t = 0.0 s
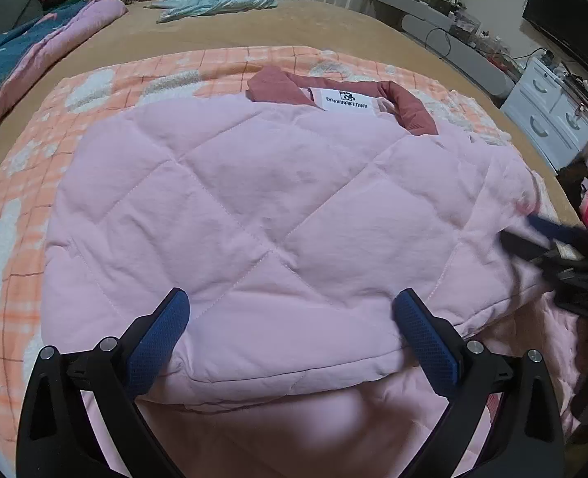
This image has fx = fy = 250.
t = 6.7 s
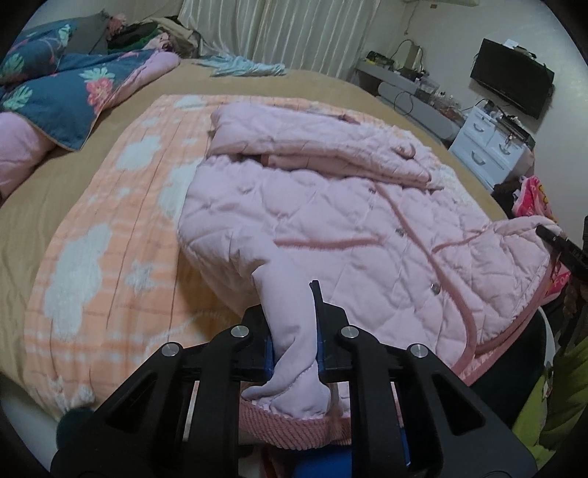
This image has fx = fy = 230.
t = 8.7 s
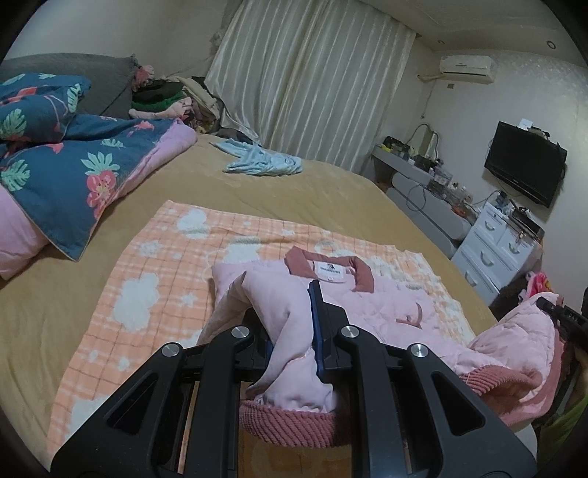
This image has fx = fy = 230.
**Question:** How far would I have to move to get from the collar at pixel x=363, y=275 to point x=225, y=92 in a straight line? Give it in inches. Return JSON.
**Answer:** {"value_in": 98.4}

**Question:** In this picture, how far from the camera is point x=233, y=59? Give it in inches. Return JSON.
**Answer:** {"value_in": 75.1}

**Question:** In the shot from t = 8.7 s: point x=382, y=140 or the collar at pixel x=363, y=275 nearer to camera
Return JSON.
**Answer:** {"value": "collar at pixel x=363, y=275"}

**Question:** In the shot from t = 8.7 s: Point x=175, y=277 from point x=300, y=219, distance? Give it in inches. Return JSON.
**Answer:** {"value_in": 19.0}

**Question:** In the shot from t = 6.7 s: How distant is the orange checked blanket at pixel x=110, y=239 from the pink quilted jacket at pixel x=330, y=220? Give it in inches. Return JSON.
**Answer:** {"value_in": 10.7}

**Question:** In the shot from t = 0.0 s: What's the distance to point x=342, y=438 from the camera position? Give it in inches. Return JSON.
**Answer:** {"value_in": 3.9}

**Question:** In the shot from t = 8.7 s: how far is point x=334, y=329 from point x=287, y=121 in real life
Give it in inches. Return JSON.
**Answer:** {"value_in": 107.3}

